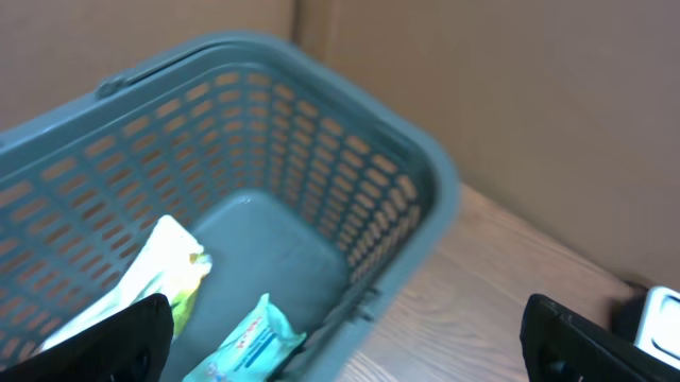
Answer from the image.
From the wrist camera's view, if the gripper slides left, is it moving toward or away from the wipes pack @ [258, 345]?
Answer:
toward
Suppose a hand presses on the camera-view left side of the wipes pack and shoves it sideways; will the wipes pack go away from the gripper or toward the gripper?
Answer:
toward the gripper
